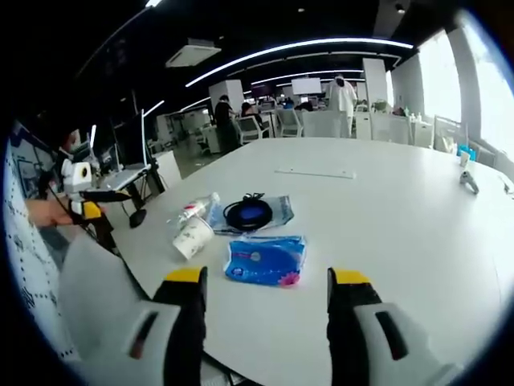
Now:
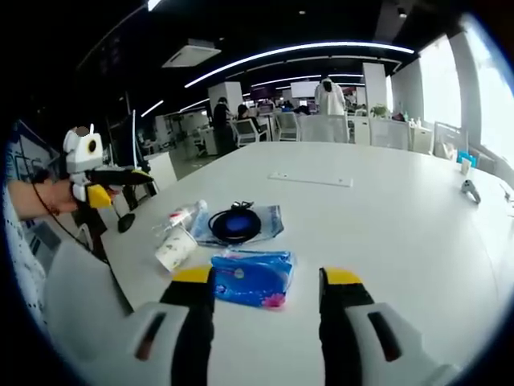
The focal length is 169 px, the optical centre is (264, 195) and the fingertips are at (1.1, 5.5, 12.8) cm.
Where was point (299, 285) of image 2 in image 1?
[312, 264]
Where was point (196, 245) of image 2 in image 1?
[212, 233]
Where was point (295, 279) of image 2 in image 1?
[307, 258]
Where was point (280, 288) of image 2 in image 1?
[294, 267]
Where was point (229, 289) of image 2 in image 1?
[246, 270]
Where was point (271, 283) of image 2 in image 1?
[285, 263]
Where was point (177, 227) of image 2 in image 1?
[193, 217]
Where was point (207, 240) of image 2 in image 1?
[222, 228]
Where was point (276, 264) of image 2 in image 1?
[289, 246]
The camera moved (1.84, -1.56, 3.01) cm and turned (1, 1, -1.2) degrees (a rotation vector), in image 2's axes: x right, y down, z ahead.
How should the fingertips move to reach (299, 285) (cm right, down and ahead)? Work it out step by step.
In image 1: (312, 264)
Lens distortion: too large to triangulate
Estimated depth ≈ 23.4 cm
Right of the camera ≈ 5.5 cm
Down from the camera ≈ 14.1 cm
From the fingertips = (right, down, depth) − fingertips = (5.5, 14.1, 23.4) − (1.1, 5.5, 12.8) = (4.4, 8.6, 10.6) cm
Would closing now pinch that exact spot? no
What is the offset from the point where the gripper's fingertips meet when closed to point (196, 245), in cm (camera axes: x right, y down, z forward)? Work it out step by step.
In image 1: (212, 233)
Lens distortion: too large to triangulate
Estimated depth ≈ 31.1 cm
Right of the camera ≈ -13.7 cm
Down from the camera ≈ 10.1 cm
From the fingertips = (right, down, depth) − fingertips = (-13.7, 10.1, 31.1) − (1.1, 5.5, 12.8) = (-14.8, 4.6, 18.3) cm
Would closing now pinch that exact spot? no
